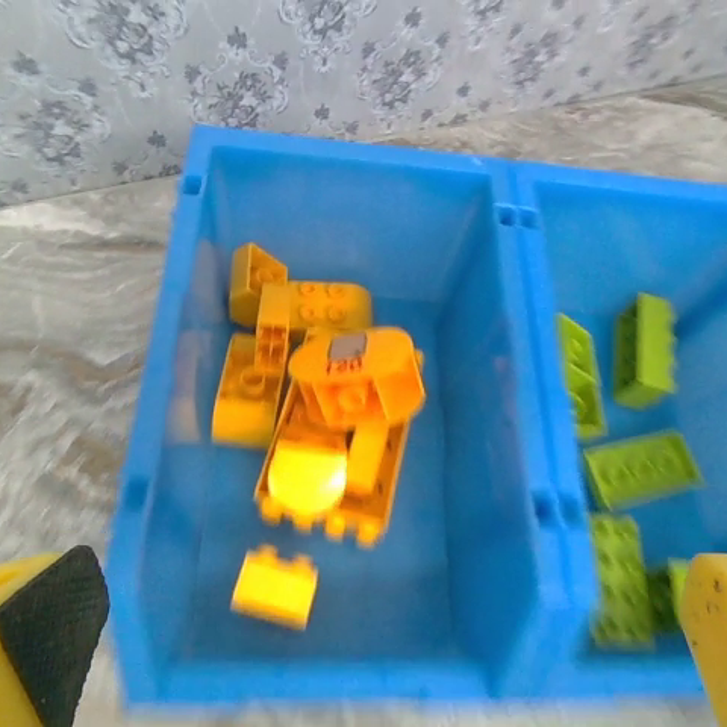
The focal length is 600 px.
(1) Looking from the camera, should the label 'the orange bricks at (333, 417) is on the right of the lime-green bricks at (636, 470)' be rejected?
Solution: yes
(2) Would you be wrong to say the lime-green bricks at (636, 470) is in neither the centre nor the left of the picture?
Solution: no
